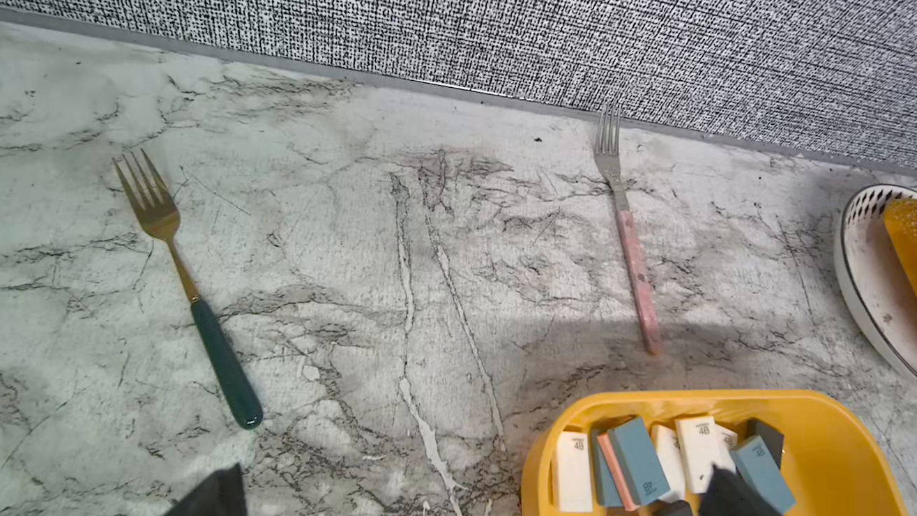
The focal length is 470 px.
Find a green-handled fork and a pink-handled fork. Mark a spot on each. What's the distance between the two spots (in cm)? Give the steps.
Green-handled fork: at (148, 193), depth ~ 31.8 cm
Pink-handled fork: at (608, 132), depth ~ 44.3 cm
Difference across the image ~ 35.8 cm
Depth difference = 44.3 - 31.8 = 12.5 cm
Straight-line distance = sqrt(difference across the image**2 + depth difference**2) = sqrt(35.8**2 + 12.5**2) = 37.9 cm
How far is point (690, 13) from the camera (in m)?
0.399
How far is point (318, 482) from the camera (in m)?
0.276
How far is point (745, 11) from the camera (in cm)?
39.8
